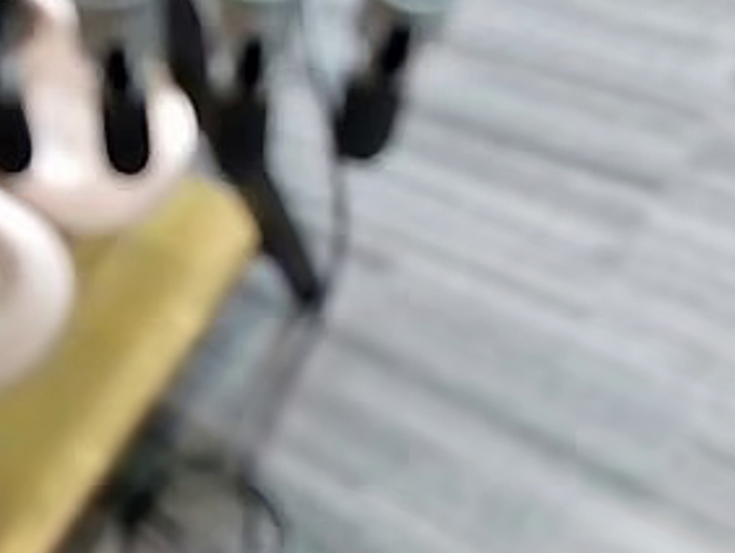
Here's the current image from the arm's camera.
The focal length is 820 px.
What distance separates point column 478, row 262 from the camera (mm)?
690 mm

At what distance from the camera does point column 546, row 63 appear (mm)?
769 mm

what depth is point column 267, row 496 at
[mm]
625 mm

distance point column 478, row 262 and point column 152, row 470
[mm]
314 mm

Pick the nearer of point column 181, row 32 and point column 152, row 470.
point column 181, row 32

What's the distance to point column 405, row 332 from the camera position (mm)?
671 mm

